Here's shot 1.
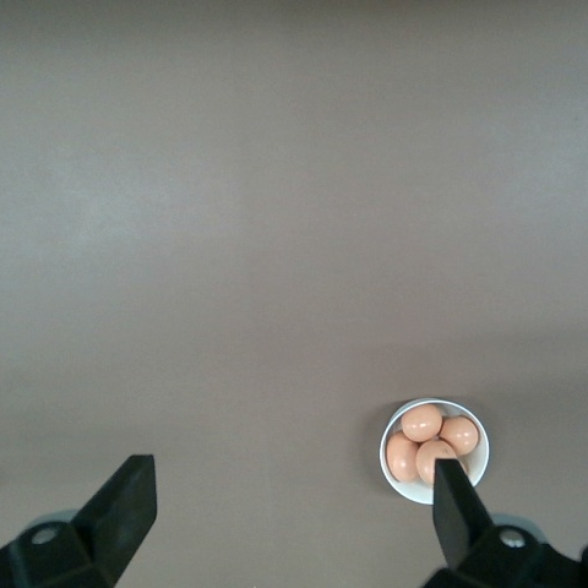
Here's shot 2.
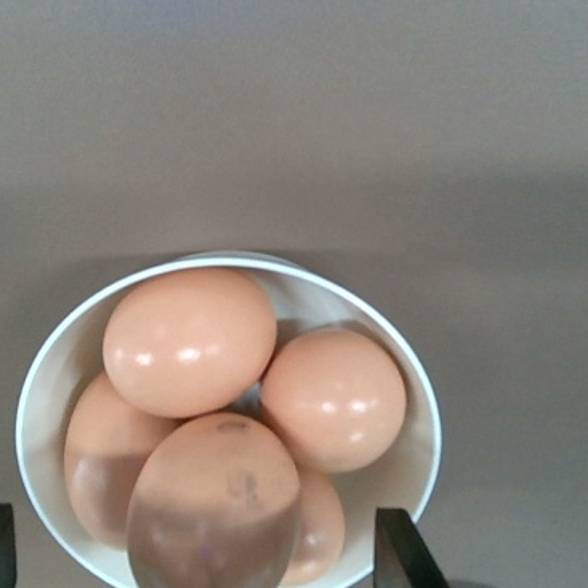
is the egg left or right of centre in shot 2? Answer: left
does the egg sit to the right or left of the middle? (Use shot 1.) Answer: right
